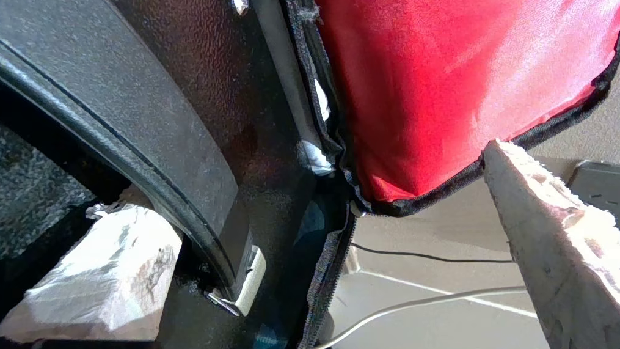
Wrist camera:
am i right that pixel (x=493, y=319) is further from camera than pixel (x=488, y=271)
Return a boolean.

True

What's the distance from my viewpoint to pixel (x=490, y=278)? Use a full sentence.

Pixel (x=490, y=278) appears at a camera distance of 0.512m.

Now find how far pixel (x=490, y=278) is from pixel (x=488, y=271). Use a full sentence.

The direct distance between pixel (x=488, y=271) and pixel (x=490, y=278) works out to 0.017m.

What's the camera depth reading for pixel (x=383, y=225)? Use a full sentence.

Pixel (x=383, y=225) has a depth from the camera of 0.504m.

